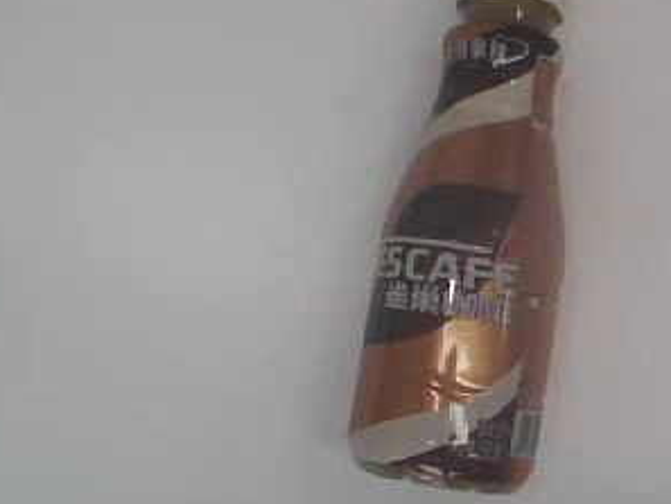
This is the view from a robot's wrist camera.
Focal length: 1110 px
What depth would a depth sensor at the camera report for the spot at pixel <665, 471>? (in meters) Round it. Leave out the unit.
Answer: 0.36
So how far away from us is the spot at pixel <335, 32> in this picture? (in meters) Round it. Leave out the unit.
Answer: 0.38
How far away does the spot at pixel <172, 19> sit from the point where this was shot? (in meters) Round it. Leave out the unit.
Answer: 0.38
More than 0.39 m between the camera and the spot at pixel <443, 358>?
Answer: No.
